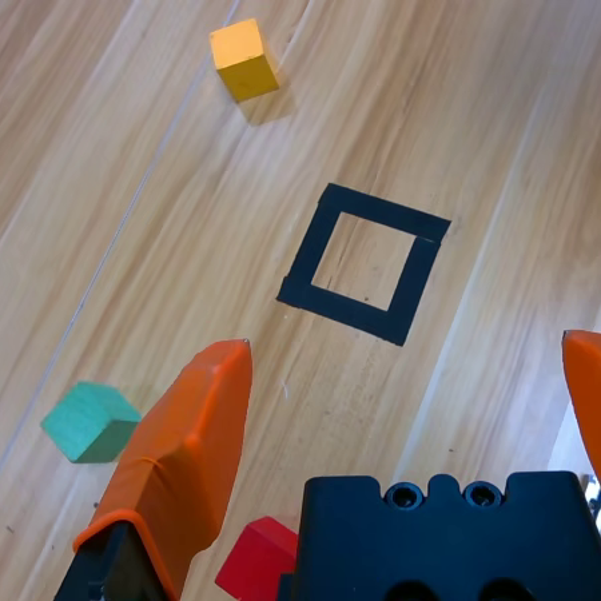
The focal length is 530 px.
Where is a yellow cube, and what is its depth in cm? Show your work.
Pixel: (245, 60)
Edge pixels: (217, 71), (265, 52)
Size in pixels = √((265 − 217)² + (71 − 52)²) = 52 px
Real size ≈ 4.1 cm
Depth = focal length × real size / size in pixels = 530 × 4.1 / 52 = 41.8 cm
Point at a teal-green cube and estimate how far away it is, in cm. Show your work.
Pixel: (90, 421)
Edge pixels: (64, 456), (119, 393)
Size in pixels = √((119 − 64)² + (456 − 393)²) = 84 px
Real size ≈ 5.6 cm
Depth = focal length × real size / size in pixels = 530 × 5.6 / 84 = 35.3 cm
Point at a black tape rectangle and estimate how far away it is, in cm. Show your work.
Pixel: (365, 262)
Edge pixels: (304, 238), (425, 283)
Size in pixels = √((425 − 304)² + (283 − 238)²) = 129 px
Real size ≈ 10.1 cm
Depth = focal length × real size / size in pixels = 530 × 10.1 / 129 = 41.5 cm
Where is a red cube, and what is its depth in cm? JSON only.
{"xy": [259, 565], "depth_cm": 31.5}
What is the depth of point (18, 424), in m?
0.406
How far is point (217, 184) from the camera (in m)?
0.429
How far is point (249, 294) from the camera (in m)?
0.403
